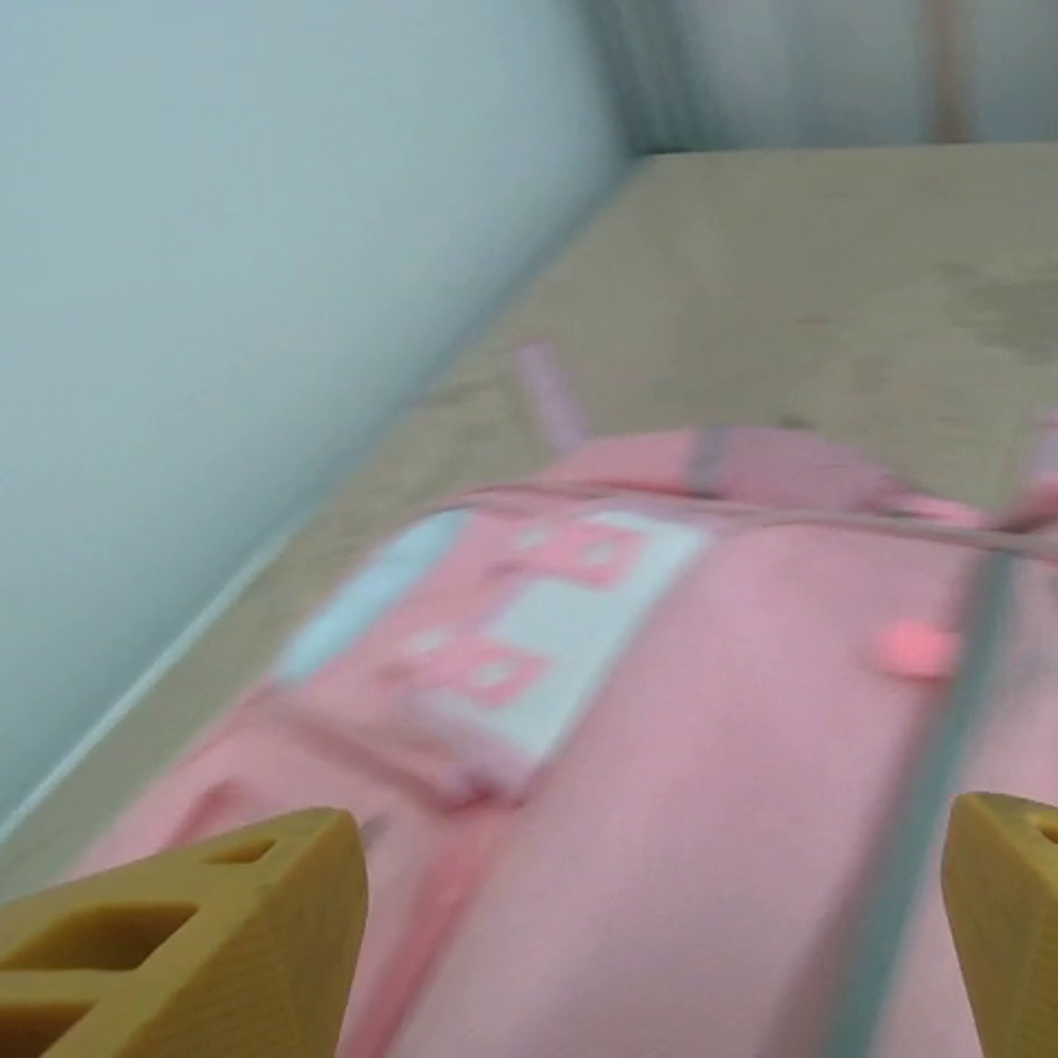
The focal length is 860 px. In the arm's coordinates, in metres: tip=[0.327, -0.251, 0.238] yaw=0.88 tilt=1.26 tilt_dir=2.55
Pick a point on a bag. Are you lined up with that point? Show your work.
Bag: pixel (547, 671)
Spot straight below the gripper: below the image
Gap right in the image ~ -0.068 m
Gap up in the image ~ 0.117 m
Image right, in the arm's axes = (cos(yaw), sin(yaw)) = (cos(0.88), sin(0.88)) = (0.637, 0.771)
Image up, in the arm's axes = (-sin(yaw), cos(yaw)) = (-0.771, 0.637)
Move = gap right * image right + gap up * image up = -0.068 * (0.637, 0.771) + 0.117 * (-0.771, 0.637) = (-0.134, 0.022) m
Goal = tip + move = (0.327, -0.251) + (-0.134, 0.022) = (0.193, -0.229) m
Distance to move = sqrt((-0.134)**2 + 0.022**2) = 0.136 m
Lined up (within 0.02 m)? 0.136 >= 0.02, so no
